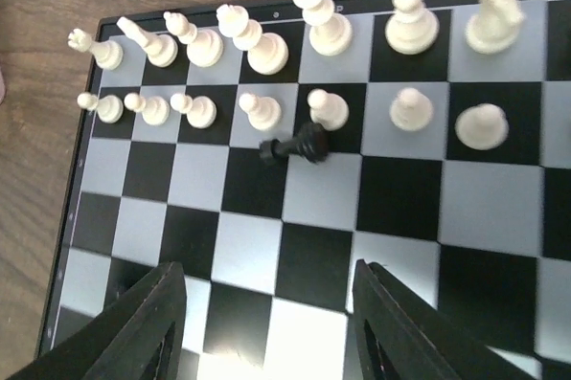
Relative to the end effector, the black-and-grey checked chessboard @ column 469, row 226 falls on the right.
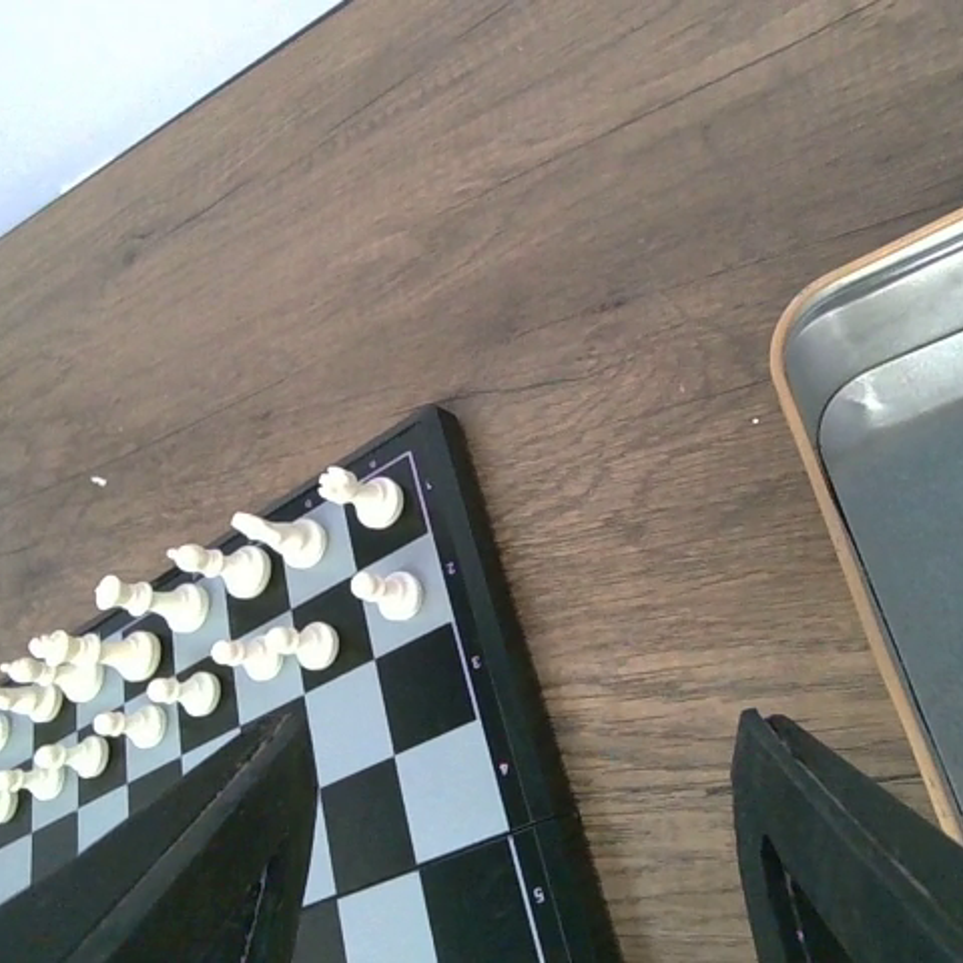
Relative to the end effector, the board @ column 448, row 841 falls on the left.
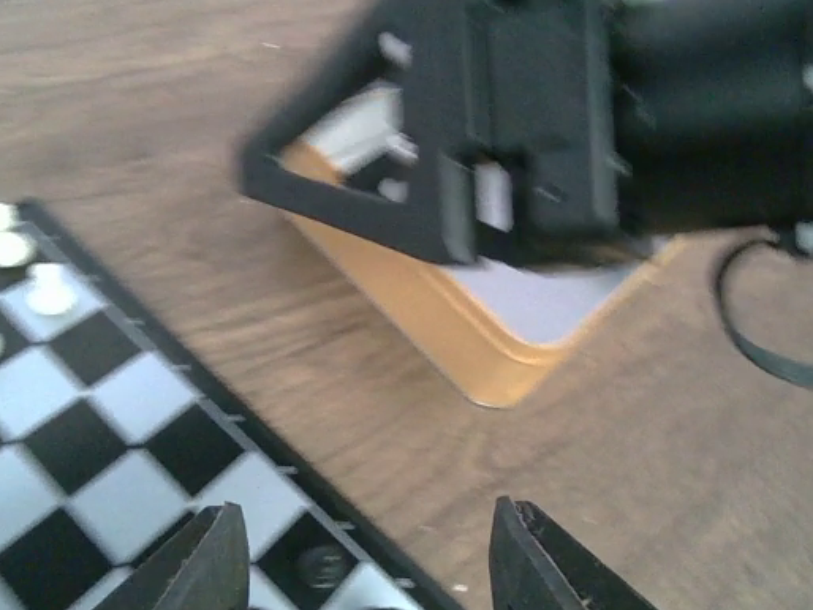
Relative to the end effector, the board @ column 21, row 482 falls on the left.
